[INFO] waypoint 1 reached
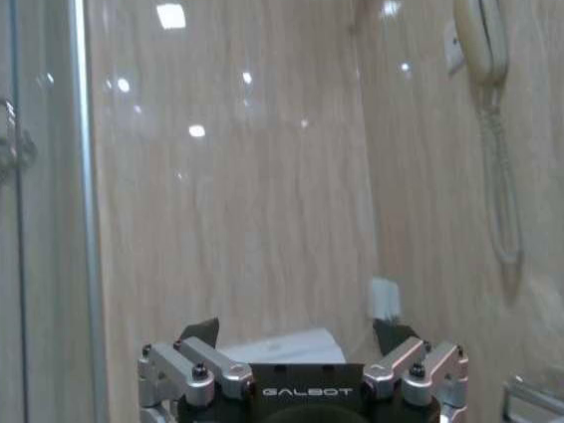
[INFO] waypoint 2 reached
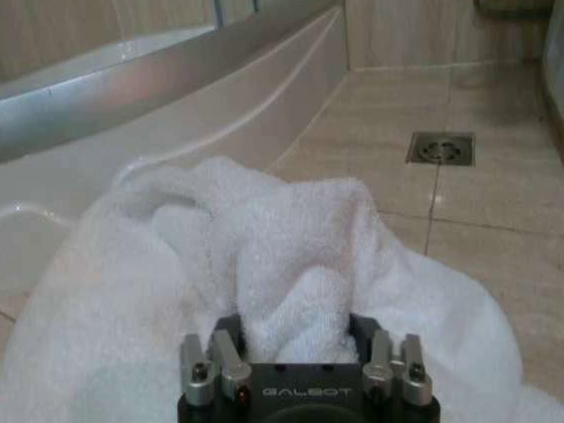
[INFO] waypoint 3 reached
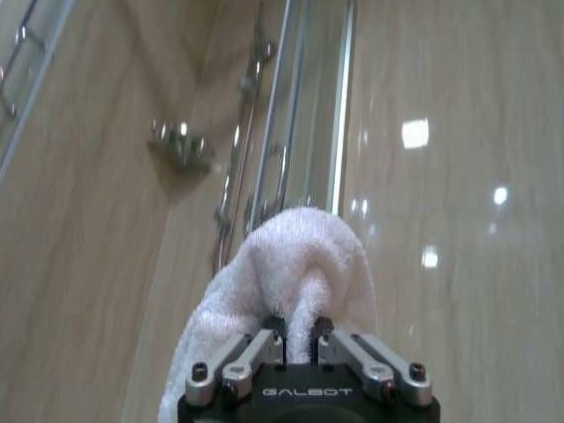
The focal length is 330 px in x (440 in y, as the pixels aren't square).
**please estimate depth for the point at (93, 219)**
about 1.07 m

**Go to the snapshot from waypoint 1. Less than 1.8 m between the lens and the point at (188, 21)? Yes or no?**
yes

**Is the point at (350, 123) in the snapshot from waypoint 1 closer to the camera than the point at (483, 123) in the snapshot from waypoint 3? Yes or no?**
no

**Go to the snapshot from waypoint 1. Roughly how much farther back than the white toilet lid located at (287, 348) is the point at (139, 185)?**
about 0.23 m

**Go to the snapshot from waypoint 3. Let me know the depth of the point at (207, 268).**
about 1.17 m

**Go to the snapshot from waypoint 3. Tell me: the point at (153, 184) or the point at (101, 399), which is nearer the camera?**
the point at (101, 399)

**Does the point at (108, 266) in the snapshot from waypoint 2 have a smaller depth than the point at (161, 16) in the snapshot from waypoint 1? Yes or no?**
yes

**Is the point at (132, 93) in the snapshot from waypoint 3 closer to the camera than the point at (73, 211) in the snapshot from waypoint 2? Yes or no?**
no

